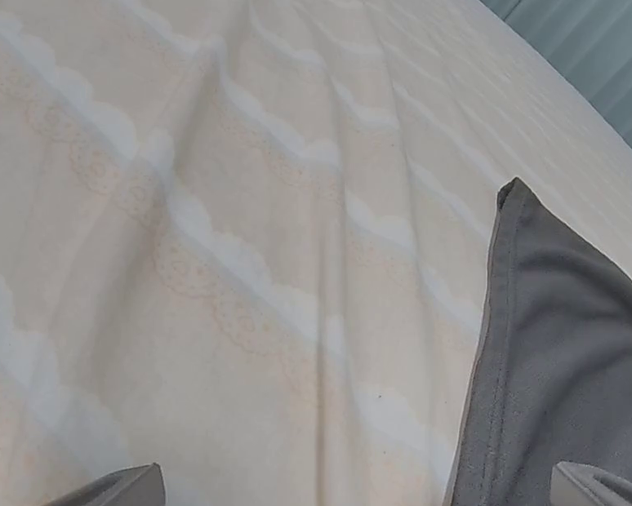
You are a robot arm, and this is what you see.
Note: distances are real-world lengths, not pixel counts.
[request] Can you estimate how far the spot at pixel (56, 446) is from the spot at pixel (509, 466)?
[reply] Just about 15.9 centimetres.
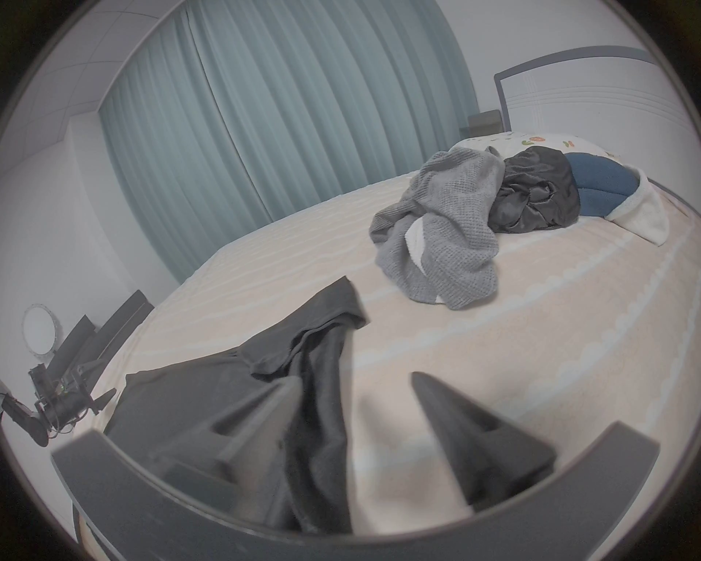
[request] Can you estimate how far the spot at pixel (249, 134) is from the spot at pixel (365, 190)?
[reply] Just about 101.7 centimetres.
